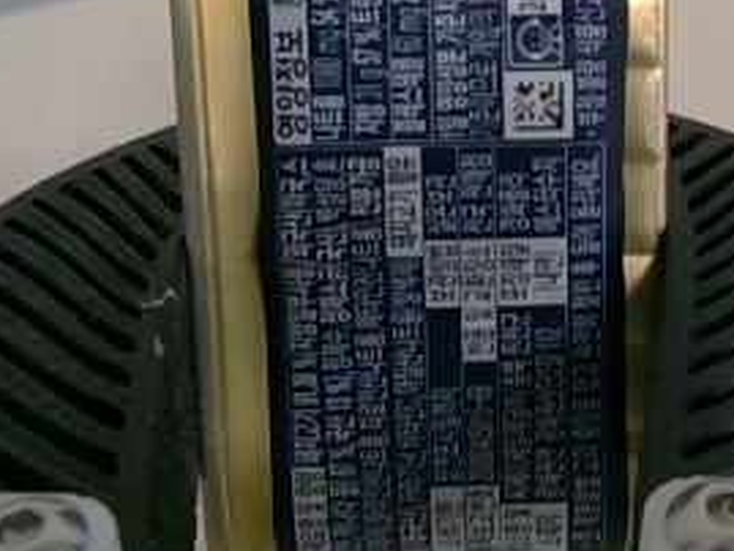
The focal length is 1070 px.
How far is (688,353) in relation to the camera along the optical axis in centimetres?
9.1

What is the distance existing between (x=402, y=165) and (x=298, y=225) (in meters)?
0.012

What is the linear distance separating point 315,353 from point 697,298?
38 millimetres

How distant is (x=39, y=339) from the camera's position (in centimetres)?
9.9

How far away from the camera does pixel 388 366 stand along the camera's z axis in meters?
0.108

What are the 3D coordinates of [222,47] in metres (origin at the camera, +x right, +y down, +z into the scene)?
(-0.013, -0.021, 0.101)

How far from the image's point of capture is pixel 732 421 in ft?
0.276

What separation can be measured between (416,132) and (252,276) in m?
0.021

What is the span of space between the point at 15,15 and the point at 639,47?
0.811 ft

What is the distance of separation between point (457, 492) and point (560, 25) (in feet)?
0.158

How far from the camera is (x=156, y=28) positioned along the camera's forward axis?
310mm

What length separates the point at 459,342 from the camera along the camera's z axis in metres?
0.107

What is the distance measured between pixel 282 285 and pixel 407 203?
0.015 meters

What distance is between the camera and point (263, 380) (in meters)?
0.110

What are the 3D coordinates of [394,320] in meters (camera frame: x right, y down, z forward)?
(0.003, 0.004, 0.107)

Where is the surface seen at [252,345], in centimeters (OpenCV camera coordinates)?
(-1.1, 0.7, 10.9)

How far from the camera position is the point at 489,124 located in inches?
3.98

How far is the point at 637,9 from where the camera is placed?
0.321ft
